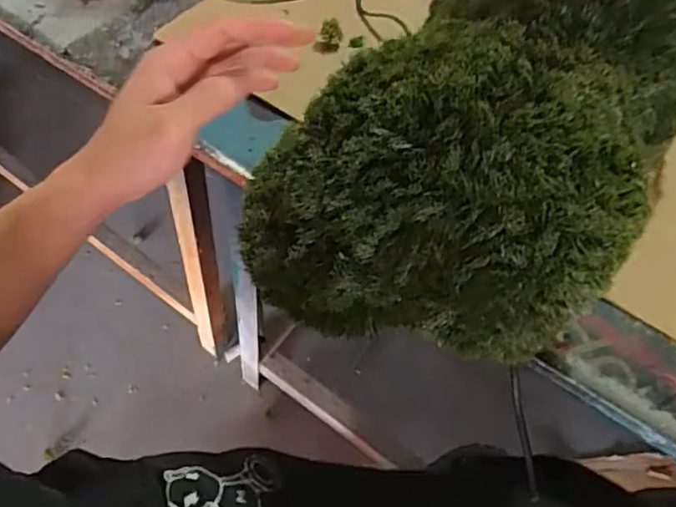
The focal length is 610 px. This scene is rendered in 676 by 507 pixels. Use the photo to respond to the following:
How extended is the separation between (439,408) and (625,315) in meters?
0.754

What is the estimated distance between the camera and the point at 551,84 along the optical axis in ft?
1.300

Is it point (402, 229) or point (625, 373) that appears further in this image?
point (625, 373)

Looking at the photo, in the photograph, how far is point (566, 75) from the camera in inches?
15.92

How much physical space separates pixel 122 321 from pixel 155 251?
17.2 centimetres

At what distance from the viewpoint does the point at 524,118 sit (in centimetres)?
38.5

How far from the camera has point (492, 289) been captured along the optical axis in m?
0.395

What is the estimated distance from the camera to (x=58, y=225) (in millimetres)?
365

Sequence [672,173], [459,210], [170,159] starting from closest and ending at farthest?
[170,159] → [459,210] → [672,173]

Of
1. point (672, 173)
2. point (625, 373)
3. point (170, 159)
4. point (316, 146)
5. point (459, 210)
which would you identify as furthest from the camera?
point (672, 173)

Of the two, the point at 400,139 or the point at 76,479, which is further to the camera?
the point at 76,479

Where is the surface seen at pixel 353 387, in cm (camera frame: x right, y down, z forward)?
(2.3, 26.6, 126.1)

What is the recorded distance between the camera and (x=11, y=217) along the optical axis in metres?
0.359

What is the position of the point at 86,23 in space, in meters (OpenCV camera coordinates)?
(-0.298, -0.272, 0.672)

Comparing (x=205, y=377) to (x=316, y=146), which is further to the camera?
(x=205, y=377)

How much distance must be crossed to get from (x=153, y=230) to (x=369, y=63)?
1020 millimetres

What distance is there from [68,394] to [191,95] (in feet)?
3.366

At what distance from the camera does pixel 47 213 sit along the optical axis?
0.359 metres

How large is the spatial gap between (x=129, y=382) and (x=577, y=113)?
1048 millimetres

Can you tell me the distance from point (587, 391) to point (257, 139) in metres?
0.351

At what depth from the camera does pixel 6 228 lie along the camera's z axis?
0.362 m

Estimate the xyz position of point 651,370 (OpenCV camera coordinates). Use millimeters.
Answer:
(230, 85, 502)

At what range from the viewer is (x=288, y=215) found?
17.71 inches
